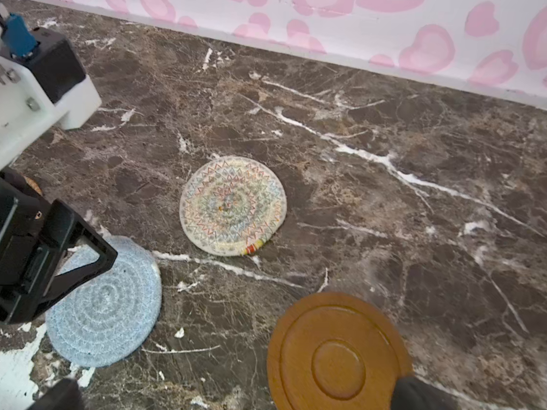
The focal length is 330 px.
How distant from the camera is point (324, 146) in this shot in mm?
367

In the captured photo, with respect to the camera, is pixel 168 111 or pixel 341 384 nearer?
pixel 341 384

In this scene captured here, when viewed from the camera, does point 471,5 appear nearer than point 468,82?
Yes

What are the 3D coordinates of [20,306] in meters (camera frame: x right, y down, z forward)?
(-0.138, 0.052, 0.161)

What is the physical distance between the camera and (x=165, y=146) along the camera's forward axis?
1.183 feet

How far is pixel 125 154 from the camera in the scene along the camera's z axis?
353 millimetres

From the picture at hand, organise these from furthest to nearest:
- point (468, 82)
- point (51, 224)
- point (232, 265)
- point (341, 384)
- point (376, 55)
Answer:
point (376, 55) → point (468, 82) → point (232, 265) → point (341, 384) → point (51, 224)

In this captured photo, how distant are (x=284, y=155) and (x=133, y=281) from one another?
195mm

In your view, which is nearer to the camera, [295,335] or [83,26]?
[295,335]

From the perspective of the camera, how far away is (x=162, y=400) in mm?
246

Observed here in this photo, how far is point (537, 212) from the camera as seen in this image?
33.9 cm

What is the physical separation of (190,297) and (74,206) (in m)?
0.16

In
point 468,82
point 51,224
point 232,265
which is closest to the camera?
point 51,224

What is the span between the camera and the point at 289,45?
1.502 ft

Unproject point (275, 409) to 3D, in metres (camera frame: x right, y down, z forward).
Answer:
(0.000, 0.146, 0.250)

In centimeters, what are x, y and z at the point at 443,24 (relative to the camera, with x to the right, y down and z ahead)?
(18.8, -19.1, 39.9)

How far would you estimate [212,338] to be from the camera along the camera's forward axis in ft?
0.88

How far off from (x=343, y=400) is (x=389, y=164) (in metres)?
0.22

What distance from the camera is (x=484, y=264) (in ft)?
1.02

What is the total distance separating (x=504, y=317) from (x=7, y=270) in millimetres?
355

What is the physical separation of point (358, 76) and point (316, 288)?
0.26 meters

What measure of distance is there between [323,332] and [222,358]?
0.278ft

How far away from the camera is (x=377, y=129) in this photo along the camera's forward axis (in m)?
0.38
